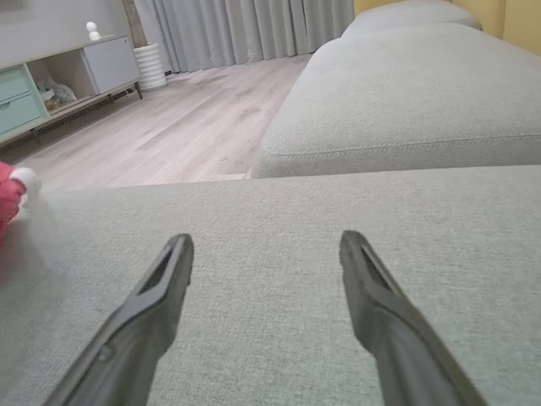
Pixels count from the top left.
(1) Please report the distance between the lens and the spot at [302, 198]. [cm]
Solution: The depth is 33.5 centimetres.
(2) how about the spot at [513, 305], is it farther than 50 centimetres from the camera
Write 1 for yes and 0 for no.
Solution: 0
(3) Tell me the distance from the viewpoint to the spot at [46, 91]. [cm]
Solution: Approximately 237.6 centimetres.
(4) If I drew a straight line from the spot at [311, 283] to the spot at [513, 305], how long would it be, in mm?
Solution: Approximately 106 millimetres.
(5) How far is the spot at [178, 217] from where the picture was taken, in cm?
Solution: Its depth is about 33.9 centimetres.
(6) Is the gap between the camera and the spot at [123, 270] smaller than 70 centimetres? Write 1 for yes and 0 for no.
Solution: 1
